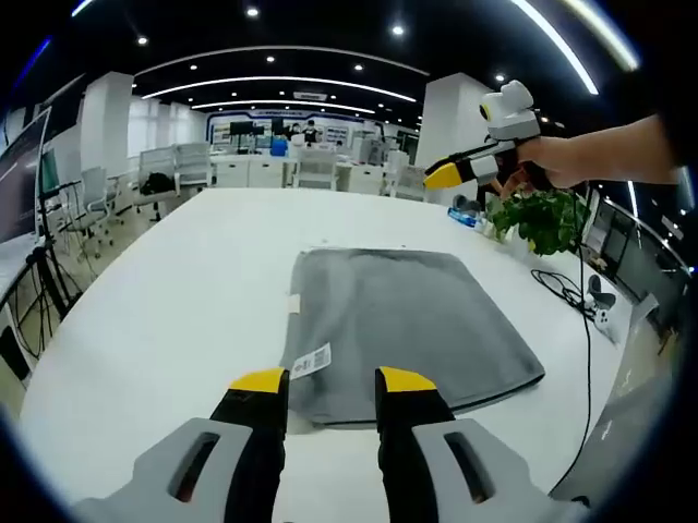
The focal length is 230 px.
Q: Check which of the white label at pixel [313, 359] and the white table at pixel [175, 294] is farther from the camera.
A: The more distant is the white table.
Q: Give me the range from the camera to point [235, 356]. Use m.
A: About 0.227 m.
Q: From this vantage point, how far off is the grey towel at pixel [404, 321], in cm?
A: Looks like 31.9 cm.
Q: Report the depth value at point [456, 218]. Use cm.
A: Estimated at 95.1 cm.
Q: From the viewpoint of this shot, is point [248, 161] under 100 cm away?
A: No
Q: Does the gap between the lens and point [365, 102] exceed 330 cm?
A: Yes
